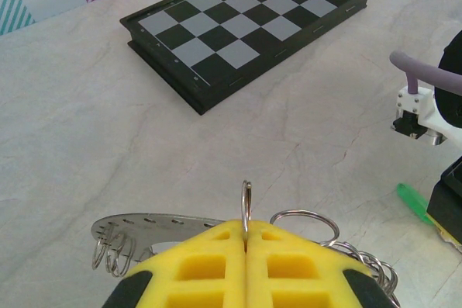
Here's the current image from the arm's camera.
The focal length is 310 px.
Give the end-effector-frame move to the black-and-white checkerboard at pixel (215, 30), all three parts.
Left 1.5 inches, then up 0.2 inches, then forward 13.9 inches.
